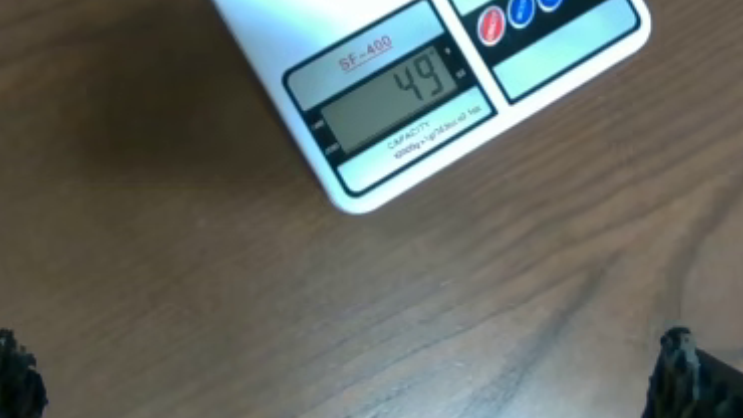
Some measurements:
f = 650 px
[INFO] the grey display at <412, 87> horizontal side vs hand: right
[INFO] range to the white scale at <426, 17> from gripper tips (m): 0.19
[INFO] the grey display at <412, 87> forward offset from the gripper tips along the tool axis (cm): 17
